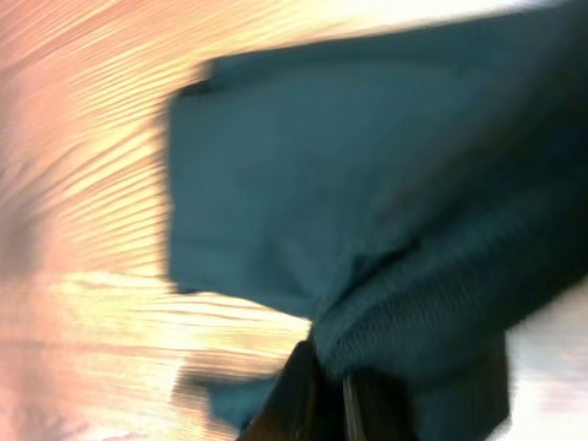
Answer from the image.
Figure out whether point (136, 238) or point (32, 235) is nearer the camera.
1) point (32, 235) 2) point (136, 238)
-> 2)
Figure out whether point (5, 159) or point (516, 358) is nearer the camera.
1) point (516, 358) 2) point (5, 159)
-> 1)
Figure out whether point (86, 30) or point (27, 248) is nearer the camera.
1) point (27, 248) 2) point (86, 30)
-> 2)
